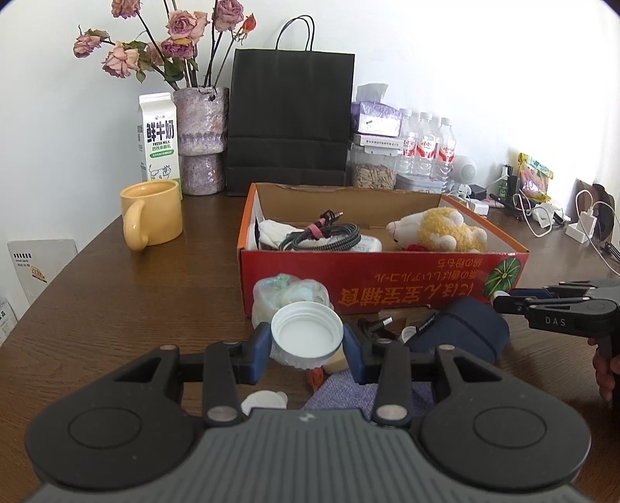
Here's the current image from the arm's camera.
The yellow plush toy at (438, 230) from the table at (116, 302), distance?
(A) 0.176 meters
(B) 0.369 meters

B

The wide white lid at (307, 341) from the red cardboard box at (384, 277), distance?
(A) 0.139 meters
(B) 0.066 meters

A

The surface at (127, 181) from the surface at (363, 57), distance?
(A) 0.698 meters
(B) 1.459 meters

A

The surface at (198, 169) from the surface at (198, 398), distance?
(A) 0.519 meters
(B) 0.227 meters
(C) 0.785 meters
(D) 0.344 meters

A

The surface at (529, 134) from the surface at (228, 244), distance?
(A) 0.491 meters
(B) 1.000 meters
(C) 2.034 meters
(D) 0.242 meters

B

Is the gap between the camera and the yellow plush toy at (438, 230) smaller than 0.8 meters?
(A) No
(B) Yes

B

